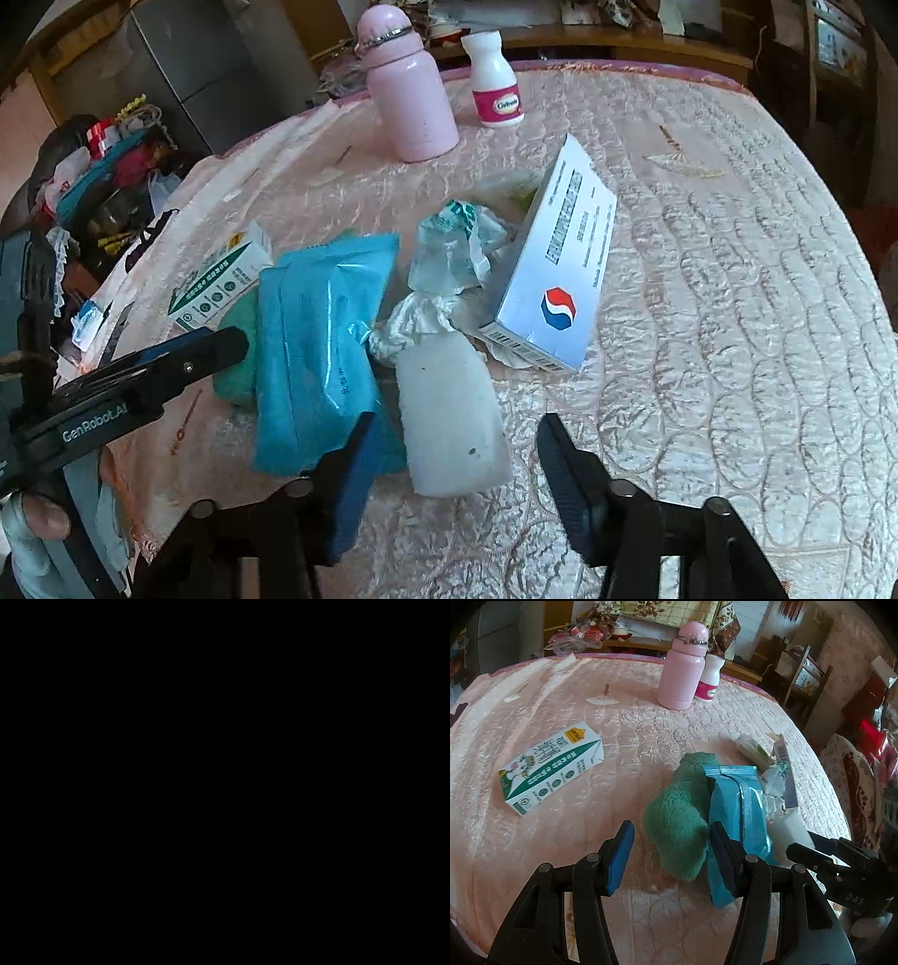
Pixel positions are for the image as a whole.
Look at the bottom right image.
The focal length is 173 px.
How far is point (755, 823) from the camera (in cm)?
13.3
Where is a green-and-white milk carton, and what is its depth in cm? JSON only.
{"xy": [551, 769], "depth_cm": 13.3}
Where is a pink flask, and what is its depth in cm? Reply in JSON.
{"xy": [684, 668], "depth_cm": 23.2}
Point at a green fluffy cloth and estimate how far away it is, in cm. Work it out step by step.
Location: (678, 817)
Opposite edges: (645, 808), (708, 819)
Apparent span = sqrt((708 - 645)^2 + (819 - 808)^2) = 64 px
Actual span: about 4.7 cm
Depth = focal length * actual span / apparent span = 173 * 4.7 / 64 = 12.7 cm
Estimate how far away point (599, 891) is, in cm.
6.1
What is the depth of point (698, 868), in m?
0.111
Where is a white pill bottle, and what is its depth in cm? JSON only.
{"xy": [712, 679], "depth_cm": 30.6}
